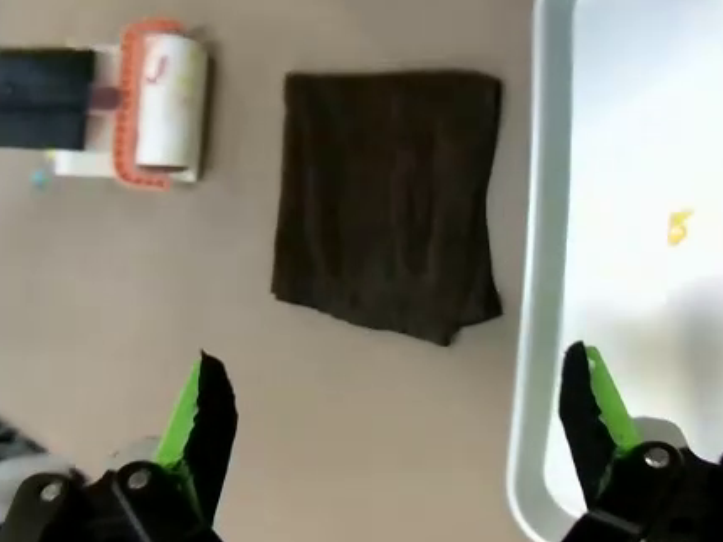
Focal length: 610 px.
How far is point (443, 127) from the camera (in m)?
0.374
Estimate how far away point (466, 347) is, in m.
0.364
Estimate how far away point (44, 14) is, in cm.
66.7
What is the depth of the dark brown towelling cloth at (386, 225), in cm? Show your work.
Physical size: about 16.6 cm
Opposite edges: (386, 74), (386, 329)
Size in pixels = 329 - 74 = 255 px
Depth = focal length * physical size / size in pixels = 610 * 16.6 / 255 = 39.7 cm
